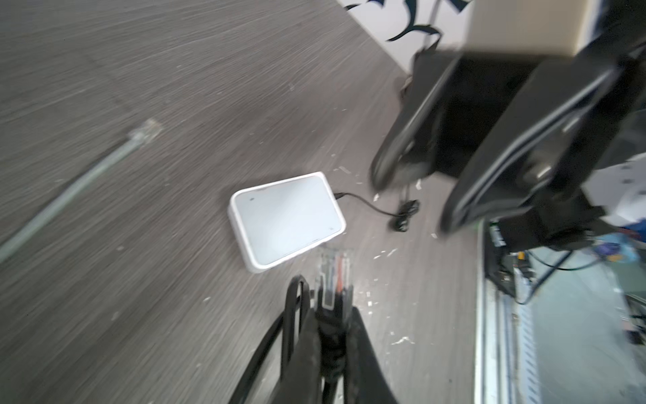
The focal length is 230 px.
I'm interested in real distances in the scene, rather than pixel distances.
[INFO] point-to-point distance the spot at pixel (x=321, y=234)–the spot at pixel (x=201, y=66): 23.1 cm
[INFO] Euclidean the spot at pixel (x=465, y=386)–the spot at pixel (x=387, y=235): 18.4 cm
[INFO] depth at the spot at pixel (x=465, y=386): 26.6 cm
[INFO] the spot at pixel (x=364, y=274) ↔ the spot at pixel (x=275, y=321) distance: 10.9 cm
